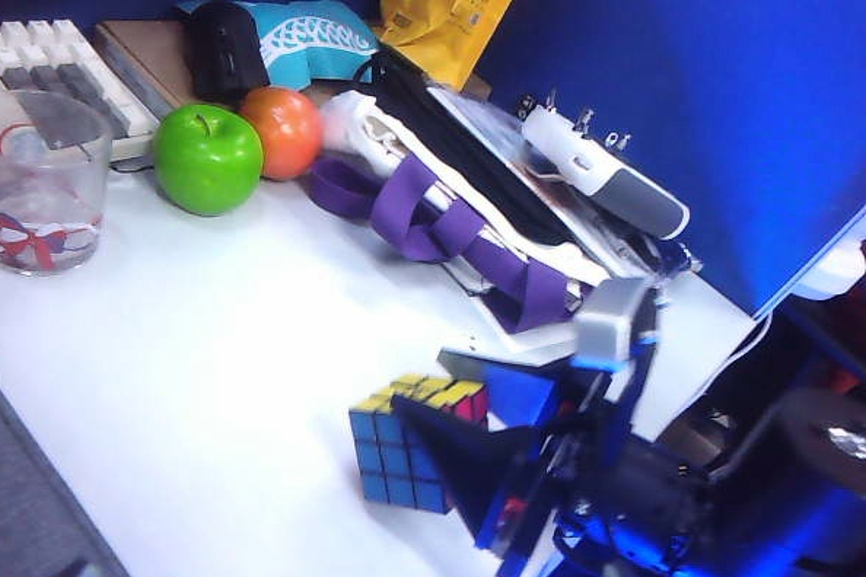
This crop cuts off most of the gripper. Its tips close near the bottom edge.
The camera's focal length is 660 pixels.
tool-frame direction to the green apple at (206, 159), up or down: Down.
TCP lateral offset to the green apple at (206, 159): Left: 142 mm.
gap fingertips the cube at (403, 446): 269 mm.
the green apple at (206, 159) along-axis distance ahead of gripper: 401 mm.
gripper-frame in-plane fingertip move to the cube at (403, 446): Right: 2 mm, down: 164 mm.
